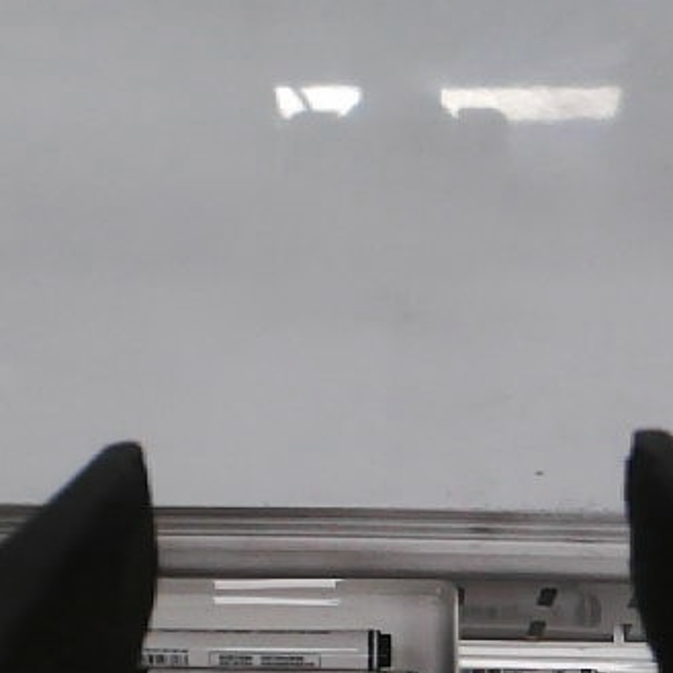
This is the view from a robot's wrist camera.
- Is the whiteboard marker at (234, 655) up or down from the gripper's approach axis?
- For pointing at the whiteboard marker at (234, 655), the required vertical shift in the gripper frame is down.
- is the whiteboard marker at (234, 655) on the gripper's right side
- nope
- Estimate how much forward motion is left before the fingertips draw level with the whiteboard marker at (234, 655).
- Only counting the approach direction, the whiteboard marker at (234, 655) is forward of the fingertip plane by 9.0 inches.
